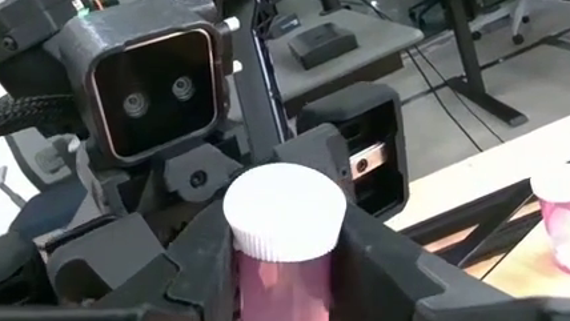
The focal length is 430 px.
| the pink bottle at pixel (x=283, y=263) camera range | 3.4 inches |
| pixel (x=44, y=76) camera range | 6.0 inches |
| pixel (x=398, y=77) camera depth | 125.8 inches |
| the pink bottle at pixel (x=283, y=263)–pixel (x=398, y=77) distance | 128.8 inches |
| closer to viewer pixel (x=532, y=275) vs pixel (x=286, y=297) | Pixel (x=286, y=297) |
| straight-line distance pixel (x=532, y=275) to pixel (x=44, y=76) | 11.1 inches |
